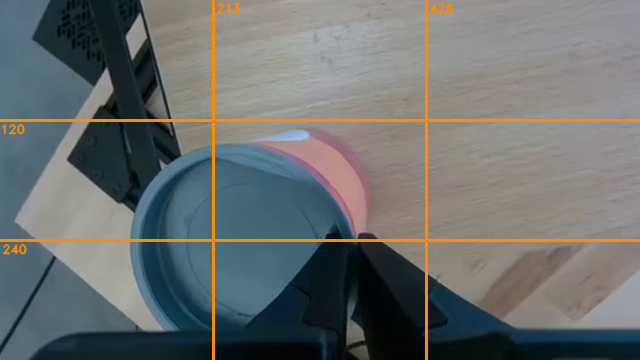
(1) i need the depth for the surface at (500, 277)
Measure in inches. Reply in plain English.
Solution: The camera is separated from the surface at (500, 277) by 12.9 in.
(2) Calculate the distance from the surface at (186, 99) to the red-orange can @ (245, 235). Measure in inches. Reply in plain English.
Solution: The surface at (186, 99) and the red-orange can @ (245, 235) sit about 4.1 in from each other.
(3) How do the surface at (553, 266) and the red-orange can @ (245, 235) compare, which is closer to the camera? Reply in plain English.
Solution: Comparing how far the surface at (553, 266) and the red-orange can @ (245, 235) are from the camera, the nearer is the red-orange can @ (245, 235).
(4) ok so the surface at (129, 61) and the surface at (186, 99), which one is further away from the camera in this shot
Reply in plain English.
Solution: Comparing the surface at (186, 99) and the surface at (129, 61), the more distant object is the surface at (186, 99).
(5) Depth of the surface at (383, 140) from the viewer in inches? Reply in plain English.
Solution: The photo places the surface at (383, 140) at a depth of 7.1 in.
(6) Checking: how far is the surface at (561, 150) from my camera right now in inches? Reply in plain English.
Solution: The camera sees the surface at (561, 150) at a depth of 6.7 in.
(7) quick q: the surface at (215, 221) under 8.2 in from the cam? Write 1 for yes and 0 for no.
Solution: 1
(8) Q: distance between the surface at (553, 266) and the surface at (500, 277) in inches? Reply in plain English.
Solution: Taking depth into account, the surface at (553, 266) and the surface at (500, 277) are 1.6 in apart.
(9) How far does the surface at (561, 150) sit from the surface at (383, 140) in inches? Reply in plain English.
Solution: Measured in 3D, the distance from the surface at (383, 140) to the surface at (561, 150) is 3.0 in.
